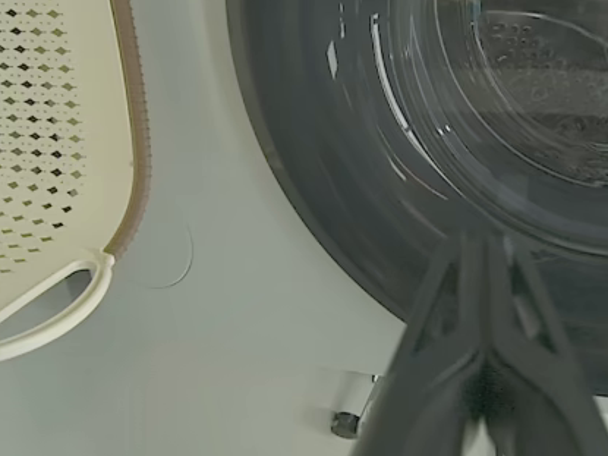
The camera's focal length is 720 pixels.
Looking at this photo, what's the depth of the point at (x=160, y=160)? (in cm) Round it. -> 56
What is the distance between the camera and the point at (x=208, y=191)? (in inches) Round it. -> 22
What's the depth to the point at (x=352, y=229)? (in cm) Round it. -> 49
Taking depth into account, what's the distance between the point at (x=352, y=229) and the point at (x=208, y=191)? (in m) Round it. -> 0.13
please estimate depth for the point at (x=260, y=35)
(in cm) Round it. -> 44
